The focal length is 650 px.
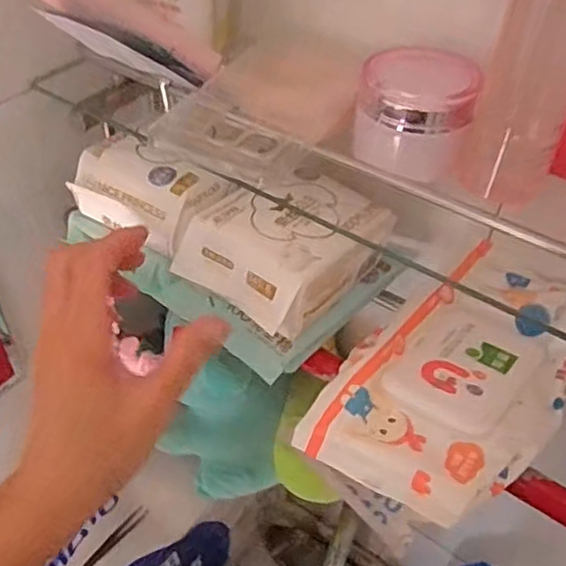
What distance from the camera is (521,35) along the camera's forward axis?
317mm

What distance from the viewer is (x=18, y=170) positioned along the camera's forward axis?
0.471 meters

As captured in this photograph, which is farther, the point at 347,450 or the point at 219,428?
the point at 219,428

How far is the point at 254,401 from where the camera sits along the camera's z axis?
0.541 metres

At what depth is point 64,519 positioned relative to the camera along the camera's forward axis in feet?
1.066

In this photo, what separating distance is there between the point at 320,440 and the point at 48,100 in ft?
1.011

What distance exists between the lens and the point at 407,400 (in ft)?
1.185

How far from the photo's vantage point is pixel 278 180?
0.427 m

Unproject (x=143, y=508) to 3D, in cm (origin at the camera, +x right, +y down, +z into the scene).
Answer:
(-13.5, 21.7, 61.0)

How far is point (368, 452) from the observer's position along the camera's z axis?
0.342 m

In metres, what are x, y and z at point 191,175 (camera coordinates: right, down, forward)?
(-0.058, -0.068, 0.418)

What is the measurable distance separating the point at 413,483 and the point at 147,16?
0.328m

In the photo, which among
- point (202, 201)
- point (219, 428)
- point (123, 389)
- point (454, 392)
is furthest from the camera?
point (219, 428)

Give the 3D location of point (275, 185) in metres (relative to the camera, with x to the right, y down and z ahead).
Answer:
(-0.005, -0.062, 0.421)

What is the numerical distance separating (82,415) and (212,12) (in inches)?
10.59

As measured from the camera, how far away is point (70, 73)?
47.0 centimetres

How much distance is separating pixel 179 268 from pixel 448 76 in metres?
0.188

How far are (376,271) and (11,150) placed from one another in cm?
26.9

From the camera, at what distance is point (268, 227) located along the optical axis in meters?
0.396

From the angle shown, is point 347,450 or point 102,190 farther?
point 102,190

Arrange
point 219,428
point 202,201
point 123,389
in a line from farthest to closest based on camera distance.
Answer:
point 219,428 > point 202,201 > point 123,389

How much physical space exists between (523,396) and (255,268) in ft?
0.548

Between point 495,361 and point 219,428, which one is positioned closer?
point 495,361
